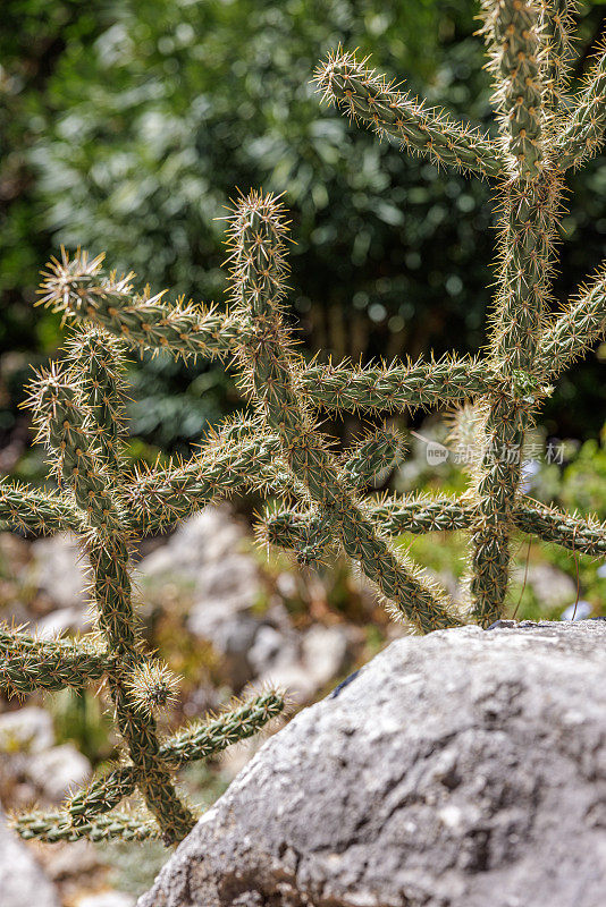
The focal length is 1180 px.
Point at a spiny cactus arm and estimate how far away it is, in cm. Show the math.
Pixel: (109, 583)
Endpoints: (55, 369), (170, 841)
Span in pixels = sqrt((170 - 55)**2 + (841 - 369)**2) = 486 px
Real span ~ 35.3 cm
Depth = focal length * real span / span in pixels = 1180 * 35.3 / 486 = 85.7 cm
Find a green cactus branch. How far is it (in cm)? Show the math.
Pixel: (299, 421)
Endpoints: (234, 213), (421, 628)
Span in pixels = sqrt((421 - 234)**2 + (628 - 213)**2) = 455 px
Real span ~ 30.9 cm
Depth = focal length * real span / span in pixels = 1180 * 30.9 / 455 = 80.1 cm
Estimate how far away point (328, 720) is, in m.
0.691
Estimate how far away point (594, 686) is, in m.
0.639
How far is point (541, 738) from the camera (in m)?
0.633
